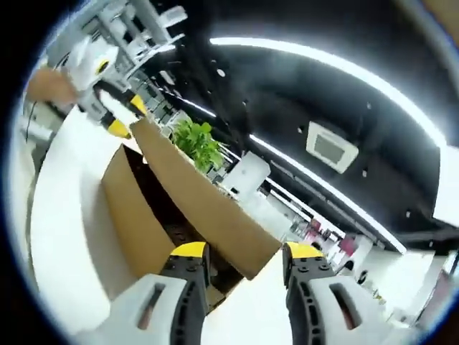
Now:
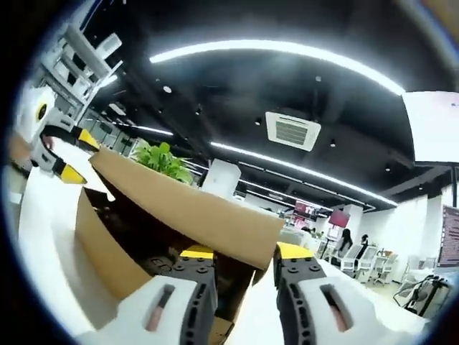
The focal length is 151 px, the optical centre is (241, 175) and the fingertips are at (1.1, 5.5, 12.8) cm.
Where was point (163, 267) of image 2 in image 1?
[179, 236]
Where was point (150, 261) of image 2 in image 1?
[169, 226]
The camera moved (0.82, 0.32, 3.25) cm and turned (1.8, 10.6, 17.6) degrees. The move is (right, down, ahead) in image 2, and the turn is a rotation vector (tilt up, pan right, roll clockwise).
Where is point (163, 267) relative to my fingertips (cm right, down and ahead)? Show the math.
Match in image 1: (179, 236)
Lens distortion: too large to triangulate
Depth ~ 14.2 cm
Right of the camera ~ -9.6 cm
Down from the camera ~ 11.3 cm
From the fingertips = (right, down, depth) - fingertips = (-9.6, 11.3, 14.2) - (1.1, 5.5, 12.8) = (-10.7, 5.8, 1.4) cm
Would the fingertips close on that exact spot? no
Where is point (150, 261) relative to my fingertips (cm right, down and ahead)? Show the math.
Match in image 1: (169, 226)
Lens distortion: too large to triangulate
Depth ~ 13.8 cm
Right of the camera ~ -11.1 cm
Down from the camera ~ 10.5 cm
From the fingertips = (right, down, depth) - fingertips = (-11.1, 10.5, 13.8) - (1.1, 5.5, 12.8) = (-12.2, 5.0, 1.0) cm
Would the fingertips close on that exact spot? no
